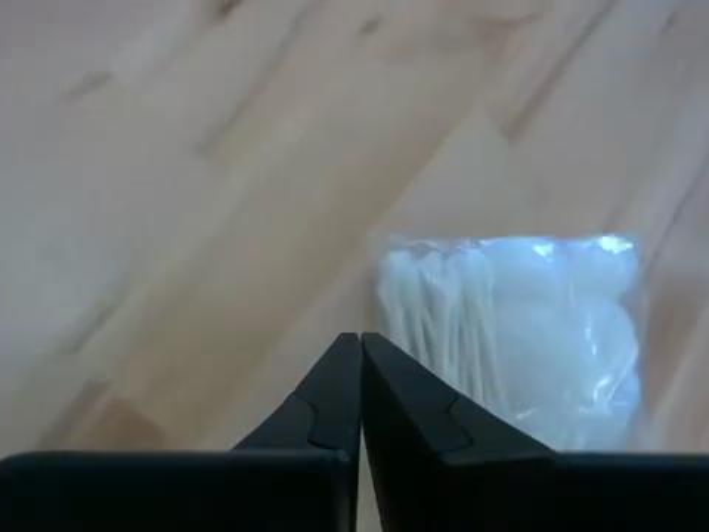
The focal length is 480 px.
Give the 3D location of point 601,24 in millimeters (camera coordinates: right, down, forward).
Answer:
(105, -103, 210)

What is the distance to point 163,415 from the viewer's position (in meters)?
0.124

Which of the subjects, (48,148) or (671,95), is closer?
(48,148)

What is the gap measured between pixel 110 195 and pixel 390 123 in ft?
0.301

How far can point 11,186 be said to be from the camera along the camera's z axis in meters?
0.117

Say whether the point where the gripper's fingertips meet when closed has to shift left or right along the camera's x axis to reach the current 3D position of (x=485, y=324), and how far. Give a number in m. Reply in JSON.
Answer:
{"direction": "right", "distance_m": 0.041}

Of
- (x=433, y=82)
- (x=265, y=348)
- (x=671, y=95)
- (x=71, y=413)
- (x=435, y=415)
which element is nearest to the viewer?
(x=435, y=415)

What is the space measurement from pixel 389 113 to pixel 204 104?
6.1 centimetres

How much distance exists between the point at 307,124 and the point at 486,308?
84 mm

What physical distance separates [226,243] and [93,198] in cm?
3.7

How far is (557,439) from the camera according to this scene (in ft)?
0.549

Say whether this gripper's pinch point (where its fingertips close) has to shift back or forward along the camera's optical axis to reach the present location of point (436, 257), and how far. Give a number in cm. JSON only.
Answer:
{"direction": "forward", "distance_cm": 5.1}

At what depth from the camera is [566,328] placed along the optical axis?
17.5 cm

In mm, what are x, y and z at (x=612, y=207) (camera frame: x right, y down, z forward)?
(102, -23, 197)

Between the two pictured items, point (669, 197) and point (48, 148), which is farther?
point (669, 197)

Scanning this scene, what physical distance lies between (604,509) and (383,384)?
1.82 inches

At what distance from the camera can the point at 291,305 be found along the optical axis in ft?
0.465

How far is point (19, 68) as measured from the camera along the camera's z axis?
0.121 metres

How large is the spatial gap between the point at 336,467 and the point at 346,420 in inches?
1.24

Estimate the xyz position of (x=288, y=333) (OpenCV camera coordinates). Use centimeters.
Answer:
(-2.0, 2.0, 14.0)

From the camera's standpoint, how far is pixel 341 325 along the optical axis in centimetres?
14.7

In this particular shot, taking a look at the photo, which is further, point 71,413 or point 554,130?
point 554,130

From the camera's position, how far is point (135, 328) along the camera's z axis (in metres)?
0.124

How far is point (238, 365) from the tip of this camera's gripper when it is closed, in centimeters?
4.4

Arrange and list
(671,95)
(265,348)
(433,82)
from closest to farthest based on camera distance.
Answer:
(265,348) < (433,82) < (671,95)

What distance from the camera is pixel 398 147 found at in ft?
0.536

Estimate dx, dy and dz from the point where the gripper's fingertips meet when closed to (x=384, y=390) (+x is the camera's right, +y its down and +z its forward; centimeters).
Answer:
(0.2, 0.1, -3.0)
